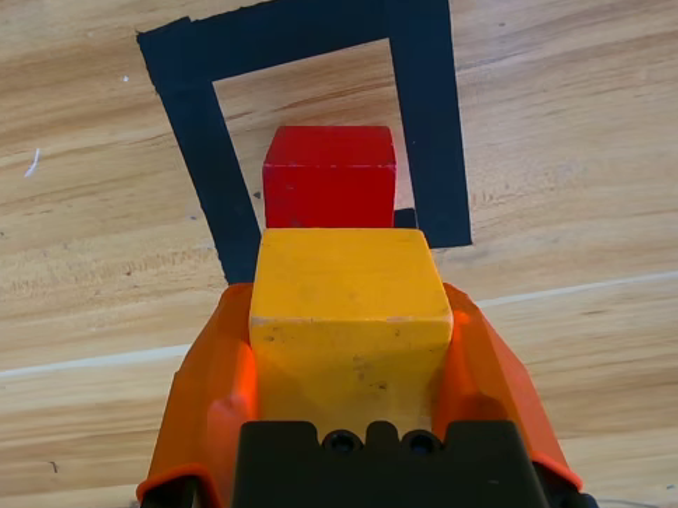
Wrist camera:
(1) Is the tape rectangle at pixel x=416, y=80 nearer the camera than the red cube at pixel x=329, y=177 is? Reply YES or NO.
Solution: NO
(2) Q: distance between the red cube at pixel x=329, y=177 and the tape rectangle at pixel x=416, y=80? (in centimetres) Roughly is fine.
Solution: 5 cm
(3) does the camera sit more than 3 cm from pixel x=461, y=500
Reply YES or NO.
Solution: YES
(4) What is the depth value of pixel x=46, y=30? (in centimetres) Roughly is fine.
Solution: 18 cm
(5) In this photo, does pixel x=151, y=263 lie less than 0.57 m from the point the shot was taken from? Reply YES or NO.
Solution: YES
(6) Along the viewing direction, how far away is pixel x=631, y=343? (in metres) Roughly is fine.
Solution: 0.24 m
